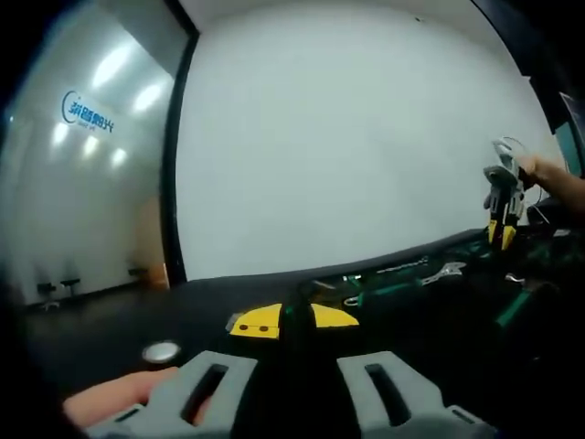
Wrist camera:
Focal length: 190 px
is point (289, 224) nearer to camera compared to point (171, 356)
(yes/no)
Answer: No
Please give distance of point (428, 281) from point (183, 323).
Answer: 36.2 centimetres
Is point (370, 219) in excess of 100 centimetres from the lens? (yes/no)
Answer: No
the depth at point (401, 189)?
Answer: 60.9 centimetres
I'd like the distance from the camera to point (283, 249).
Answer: 63.7 centimetres
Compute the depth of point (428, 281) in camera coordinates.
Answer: 20.6 centimetres
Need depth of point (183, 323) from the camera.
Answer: 23.2 centimetres
